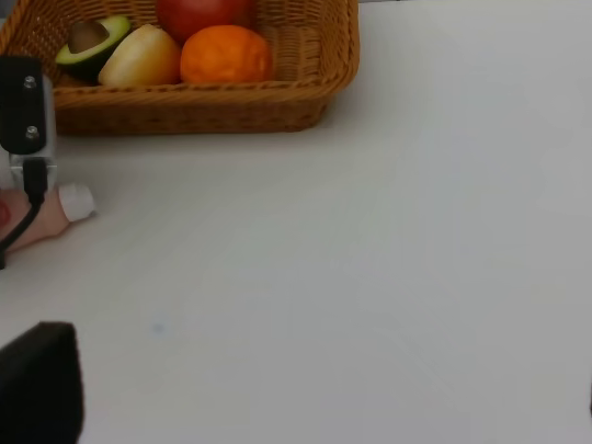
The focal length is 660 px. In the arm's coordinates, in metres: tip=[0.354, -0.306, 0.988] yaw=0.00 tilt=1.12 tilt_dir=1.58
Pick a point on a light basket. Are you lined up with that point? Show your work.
Light basket: at (341, 27)
Spot straight below the gripper: below the picture
Gap right in the picture ≈ 0.010 m
Gap up in the picture ≈ 0.393 m
Picture right, in the arm's axes = (cos(yaw), sin(yaw)) = (cos(0.00), sin(0.00)) = (1.000, 0.000)
Picture up, in the arm's axes = (-sin(yaw), cos(yaw)) = (0.000, 1.000)
Move = gap right * picture right + gap up * picture up = 0.010 * (1.000, 0.000) + 0.393 * (0.000, 1.000) = (0.010, 0.393) m
Target = tip + move = (0.354, -0.306) + (0.010, 0.393) = (0.364, 0.087) m
Length of the move = sqrt(0.010^2 + 0.393^2) = 0.393 m
Lined up (within 0.02 m)? 0.393 >= 0.02, so no
